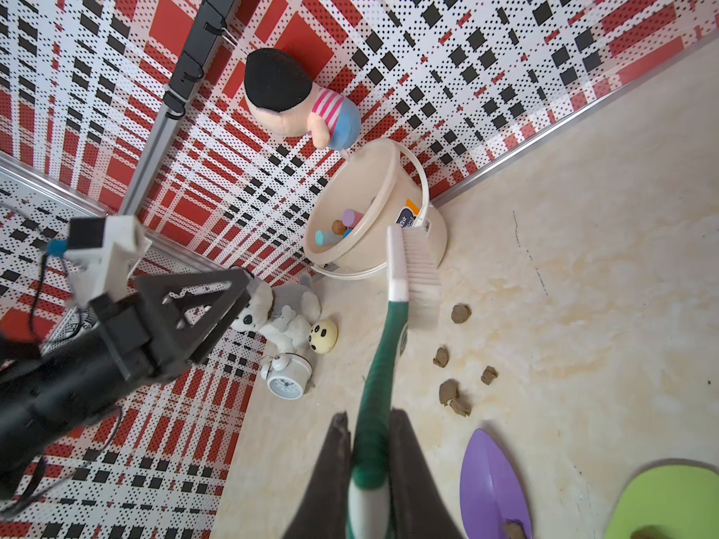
Depth-wise, which is further back, the point at (x=132, y=177) or the point at (x=571, y=403)?
(A) the point at (x=571, y=403)
(B) the point at (x=132, y=177)
-> B
Nearer to camera: the point at (x=223, y=307), or the point at (x=335, y=202)?
(A) the point at (x=335, y=202)
(B) the point at (x=223, y=307)
-> B
Say the depth of the point at (x=526, y=29).
(A) 41.5 centimeters
(B) 29.5 centimeters
-> A
Tell me how far into the scene the point at (x=632, y=354) sits, measured from the camera.
(A) 27.9 centimeters
(B) 8.5 centimeters
(C) 15.4 centimeters
-> A
what depth is the point at (x=128, y=233) at
(A) 26.9 centimeters
(B) 12.7 centimeters
(C) 6.0 centimeters
-> A
Determine the distance from the point at (x=128, y=233) to the point at (x=571, y=403).
(A) 44.2 centimeters
(B) 20.3 centimeters
-> A
If you stretched a string from the point at (x=632, y=354) straight to the point at (x=223, y=307), how long would it be?
(A) 19.0 centimeters
(B) 37.5 centimeters
(C) 145.6 centimeters
(D) 73.8 centimeters
-> B
